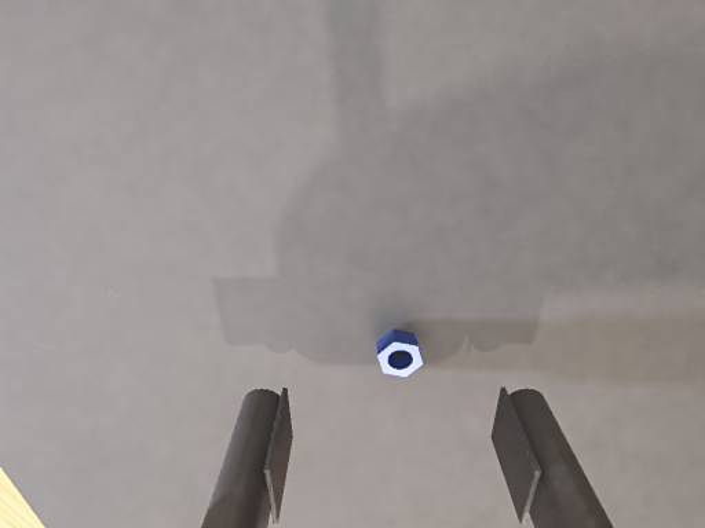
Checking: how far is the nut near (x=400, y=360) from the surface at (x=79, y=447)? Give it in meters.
0.164 meters

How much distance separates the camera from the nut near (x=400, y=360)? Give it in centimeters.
16.8 centimeters

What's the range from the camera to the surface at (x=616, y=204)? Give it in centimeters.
13.9 centimeters

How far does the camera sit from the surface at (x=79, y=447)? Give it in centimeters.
20.1 centimeters

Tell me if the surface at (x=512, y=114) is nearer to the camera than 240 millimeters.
yes

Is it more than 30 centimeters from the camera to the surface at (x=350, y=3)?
no

